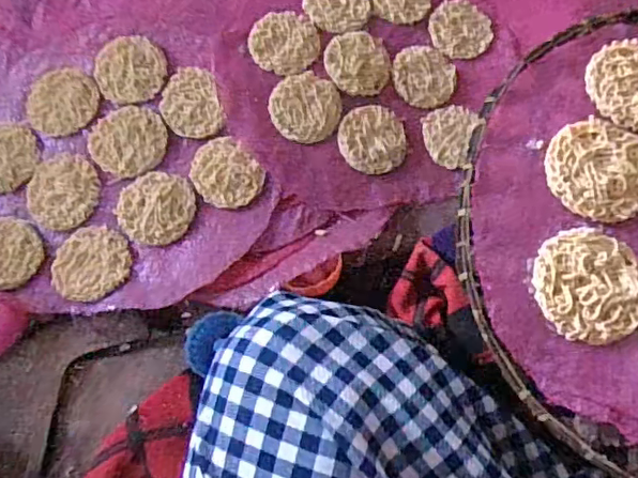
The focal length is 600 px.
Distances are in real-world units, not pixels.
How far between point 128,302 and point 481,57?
0.483 meters

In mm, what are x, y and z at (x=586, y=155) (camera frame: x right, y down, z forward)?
(188, -59, 409)

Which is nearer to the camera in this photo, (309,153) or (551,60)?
(551,60)

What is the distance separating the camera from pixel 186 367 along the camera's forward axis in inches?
23.40

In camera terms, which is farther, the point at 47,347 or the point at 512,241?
the point at 47,347

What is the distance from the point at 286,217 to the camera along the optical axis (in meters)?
0.632

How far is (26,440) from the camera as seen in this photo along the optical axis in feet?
1.909

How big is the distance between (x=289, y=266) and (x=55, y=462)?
0.276 meters

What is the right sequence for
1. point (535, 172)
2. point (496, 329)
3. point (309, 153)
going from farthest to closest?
point (309, 153), point (535, 172), point (496, 329)

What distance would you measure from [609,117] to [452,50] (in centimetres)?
31.2

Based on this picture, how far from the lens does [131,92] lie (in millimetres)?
663

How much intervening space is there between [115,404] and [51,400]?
2.52 inches

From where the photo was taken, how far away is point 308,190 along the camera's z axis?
636 millimetres

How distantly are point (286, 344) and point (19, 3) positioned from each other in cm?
55.5

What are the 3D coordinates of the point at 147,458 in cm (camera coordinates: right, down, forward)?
(-15.5, 20.0, 56.7)

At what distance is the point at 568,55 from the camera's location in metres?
0.452

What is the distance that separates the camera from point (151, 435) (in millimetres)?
576

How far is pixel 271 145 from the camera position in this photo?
2.100 feet

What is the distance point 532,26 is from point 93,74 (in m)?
0.517

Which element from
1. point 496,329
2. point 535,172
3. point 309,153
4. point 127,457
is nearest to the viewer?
point 496,329

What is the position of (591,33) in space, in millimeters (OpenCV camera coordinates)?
(219, -165, 465)

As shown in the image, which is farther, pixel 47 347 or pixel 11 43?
pixel 11 43

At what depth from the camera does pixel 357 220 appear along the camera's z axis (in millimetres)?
620
